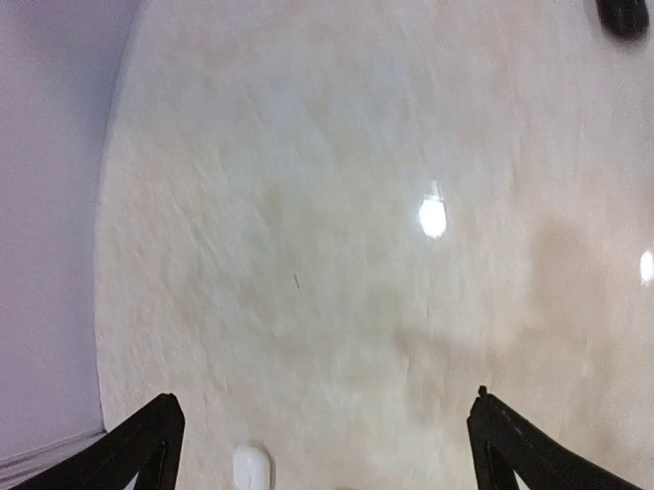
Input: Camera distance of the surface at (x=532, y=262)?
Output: 19.4 cm
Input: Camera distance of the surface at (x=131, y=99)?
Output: 37.9 cm
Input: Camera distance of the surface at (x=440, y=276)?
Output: 22.2 cm
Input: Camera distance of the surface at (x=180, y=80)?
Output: 33.3 cm
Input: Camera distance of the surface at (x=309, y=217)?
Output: 26.5 cm
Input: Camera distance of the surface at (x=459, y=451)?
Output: 21.3 cm
